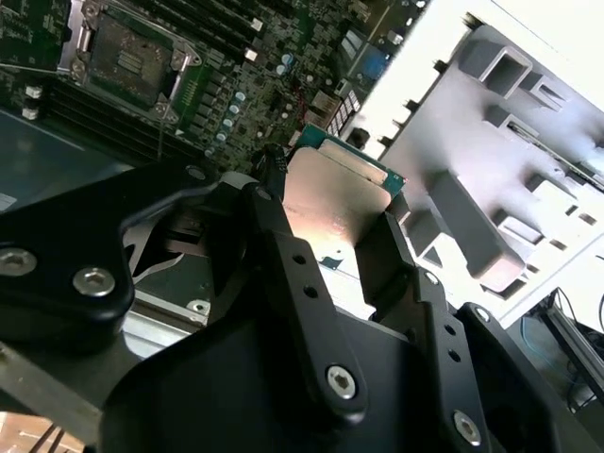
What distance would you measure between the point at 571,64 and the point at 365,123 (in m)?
0.261

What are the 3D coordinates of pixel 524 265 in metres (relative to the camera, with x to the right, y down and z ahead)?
(0.155, 0.029, 0.258)

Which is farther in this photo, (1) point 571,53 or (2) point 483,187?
(2) point 483,187

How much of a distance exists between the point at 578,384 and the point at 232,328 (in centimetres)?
238.9

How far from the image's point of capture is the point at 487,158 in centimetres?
36.2

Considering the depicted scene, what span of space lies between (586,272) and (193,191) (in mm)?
1646

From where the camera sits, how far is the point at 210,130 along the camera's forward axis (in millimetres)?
336

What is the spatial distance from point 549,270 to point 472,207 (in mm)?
213

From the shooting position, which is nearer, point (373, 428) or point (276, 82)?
point (373, 428)

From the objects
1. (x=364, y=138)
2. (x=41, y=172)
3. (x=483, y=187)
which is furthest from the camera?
(x=483, y=187)

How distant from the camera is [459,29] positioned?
0.309 metres

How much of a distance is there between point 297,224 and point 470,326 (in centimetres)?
7.6

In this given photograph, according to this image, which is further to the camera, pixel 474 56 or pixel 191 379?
pixel 474 56

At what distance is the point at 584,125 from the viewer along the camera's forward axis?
343 millimetres

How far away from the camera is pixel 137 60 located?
0.304m

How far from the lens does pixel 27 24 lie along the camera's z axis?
29.3cm

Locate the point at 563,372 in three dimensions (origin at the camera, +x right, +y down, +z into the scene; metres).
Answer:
(1.282, 0.725, 1.800)

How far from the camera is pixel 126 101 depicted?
12.66 inches

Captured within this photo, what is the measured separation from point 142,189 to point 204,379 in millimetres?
52

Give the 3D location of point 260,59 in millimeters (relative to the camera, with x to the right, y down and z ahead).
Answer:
(-32, -133, 304)

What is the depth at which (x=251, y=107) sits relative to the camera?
32.5cm

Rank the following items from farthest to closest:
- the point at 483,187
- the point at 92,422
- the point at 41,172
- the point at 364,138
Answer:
1. the point at 483,187
2. the point at 41,172
3. the point at 364,138
4. the point at 92,422

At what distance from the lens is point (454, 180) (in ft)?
1.167
